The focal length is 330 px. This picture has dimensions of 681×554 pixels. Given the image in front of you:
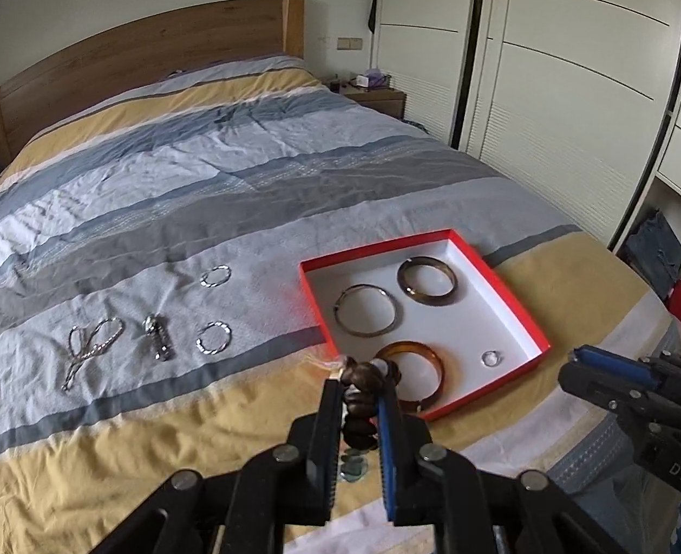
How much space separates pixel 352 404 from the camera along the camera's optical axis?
4.15 inches

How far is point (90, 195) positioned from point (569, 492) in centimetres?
98.6

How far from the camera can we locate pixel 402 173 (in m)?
0.616

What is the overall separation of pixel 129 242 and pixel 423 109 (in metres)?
1.662

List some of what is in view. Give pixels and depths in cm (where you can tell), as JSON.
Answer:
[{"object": "striped duvet", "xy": [148, 219], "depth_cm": 51.1}, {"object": "watch", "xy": [159, 338], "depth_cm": 33.2}, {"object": "red box", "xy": [516, 316], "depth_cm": 33.1}, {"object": "silver chain", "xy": [91, 349]}, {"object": "dark beaded bracelet", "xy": [362, 403]}]

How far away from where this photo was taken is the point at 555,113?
96.3 cm

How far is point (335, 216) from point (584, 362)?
0.392 metres

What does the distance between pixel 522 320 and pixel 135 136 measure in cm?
119.0

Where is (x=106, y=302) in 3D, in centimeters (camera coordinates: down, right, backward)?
(2.8, -31.2, -36.2)

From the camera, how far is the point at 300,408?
0.278 metres

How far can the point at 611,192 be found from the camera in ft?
2.817

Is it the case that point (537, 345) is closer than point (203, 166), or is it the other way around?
point (537, 345)

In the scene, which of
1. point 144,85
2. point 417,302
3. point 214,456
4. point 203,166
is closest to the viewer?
point 214,456

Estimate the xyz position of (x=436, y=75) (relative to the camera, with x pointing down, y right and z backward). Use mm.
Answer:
(-1056, 475, -1442)

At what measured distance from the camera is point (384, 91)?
1675 mm

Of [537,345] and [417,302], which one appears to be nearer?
[537,345]

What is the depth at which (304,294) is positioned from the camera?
1.240 feet

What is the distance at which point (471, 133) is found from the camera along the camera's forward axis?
1422 millimetres
